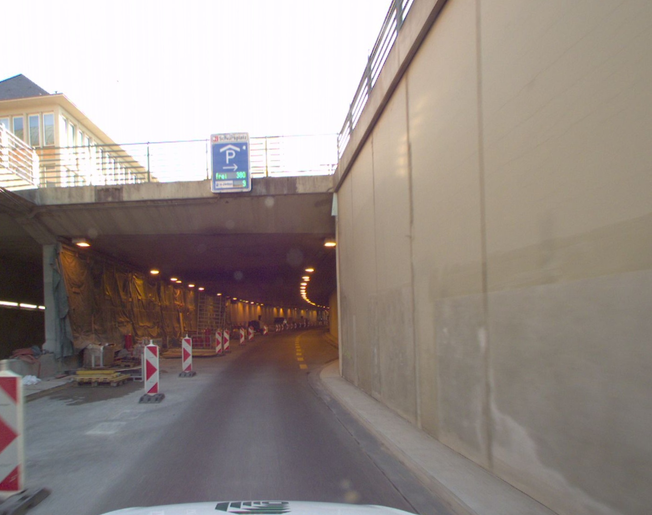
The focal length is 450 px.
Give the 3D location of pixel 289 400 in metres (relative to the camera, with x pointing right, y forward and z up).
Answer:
(-0.78, 9.07, -2.95)

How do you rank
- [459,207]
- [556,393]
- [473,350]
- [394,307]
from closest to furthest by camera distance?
[556,393], [473,350], [459,207], [394,307]

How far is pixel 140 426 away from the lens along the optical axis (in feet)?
21.0

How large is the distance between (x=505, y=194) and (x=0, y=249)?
17736 millimetres

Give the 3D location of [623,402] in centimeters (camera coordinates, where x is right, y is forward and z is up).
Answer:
(176, 297, -89)

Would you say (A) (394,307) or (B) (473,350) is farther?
(A) (394,307)

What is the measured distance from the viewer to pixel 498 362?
14.3 feet

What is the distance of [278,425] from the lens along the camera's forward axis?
671 cm

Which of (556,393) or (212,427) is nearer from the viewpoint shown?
(556,393)

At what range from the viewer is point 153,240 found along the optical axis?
15.0 meters

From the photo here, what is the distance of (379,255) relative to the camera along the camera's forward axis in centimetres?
831

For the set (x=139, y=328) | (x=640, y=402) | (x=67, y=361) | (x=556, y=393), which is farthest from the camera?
(x=139, y=328)

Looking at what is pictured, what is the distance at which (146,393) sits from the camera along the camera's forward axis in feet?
31.6

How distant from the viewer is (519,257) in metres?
4.10

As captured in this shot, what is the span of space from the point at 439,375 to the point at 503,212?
217 cm

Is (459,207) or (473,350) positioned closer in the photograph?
(473,350)

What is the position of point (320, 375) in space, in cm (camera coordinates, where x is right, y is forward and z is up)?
(-21, 1266, -334)

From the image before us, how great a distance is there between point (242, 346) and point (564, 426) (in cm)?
2622

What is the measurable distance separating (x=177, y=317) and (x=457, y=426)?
27658mm

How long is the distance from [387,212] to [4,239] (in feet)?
42.4

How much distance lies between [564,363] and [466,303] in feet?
5.01

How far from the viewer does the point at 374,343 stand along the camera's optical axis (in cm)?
874

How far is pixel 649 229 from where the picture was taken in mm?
2905
